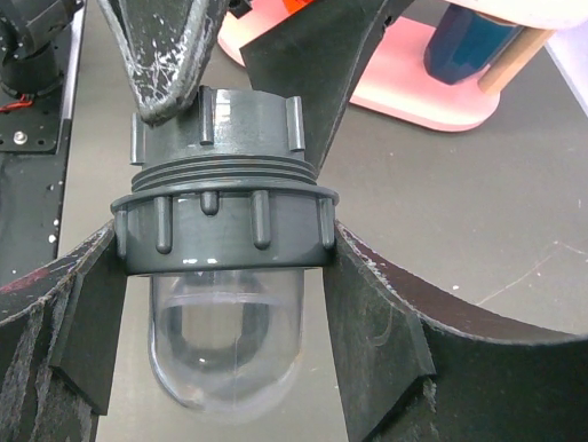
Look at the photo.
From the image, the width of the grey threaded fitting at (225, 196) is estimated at 51 mm.
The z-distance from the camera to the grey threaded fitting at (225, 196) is 110 mm.
